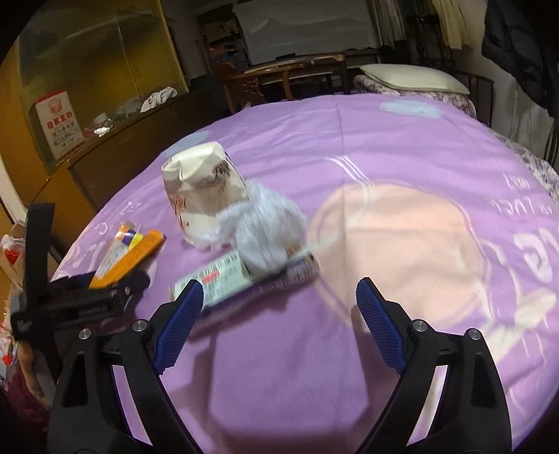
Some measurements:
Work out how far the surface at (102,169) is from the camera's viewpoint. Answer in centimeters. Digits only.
42.6
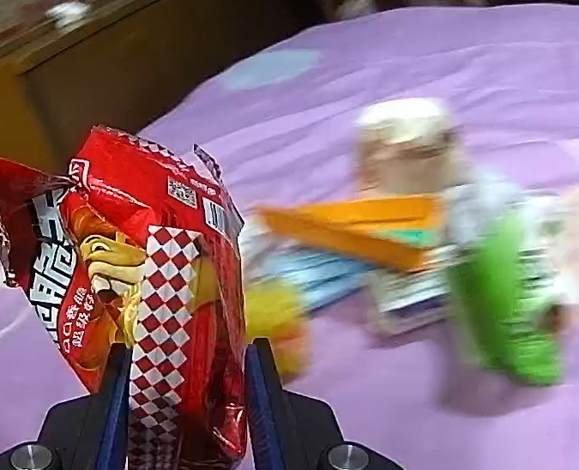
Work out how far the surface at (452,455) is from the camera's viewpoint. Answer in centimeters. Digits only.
21.6
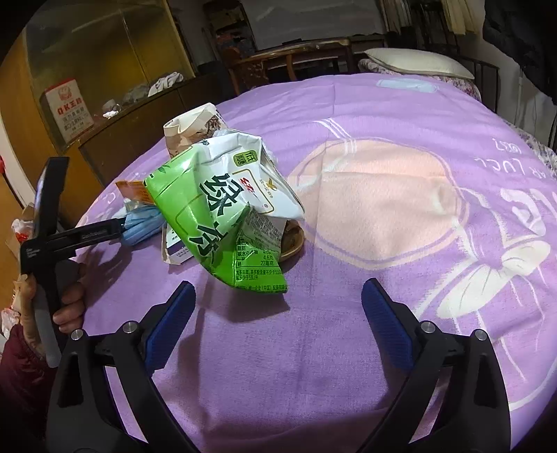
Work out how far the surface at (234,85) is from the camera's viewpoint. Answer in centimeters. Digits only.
110.2
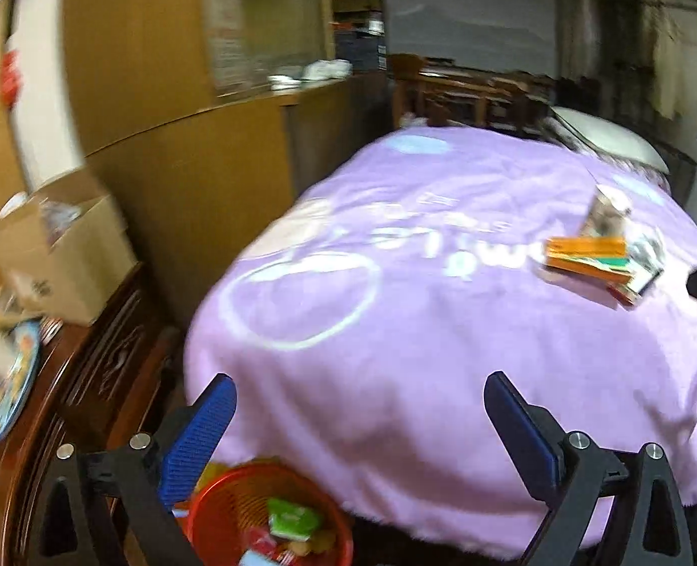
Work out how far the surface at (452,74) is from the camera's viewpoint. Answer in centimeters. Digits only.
151.2
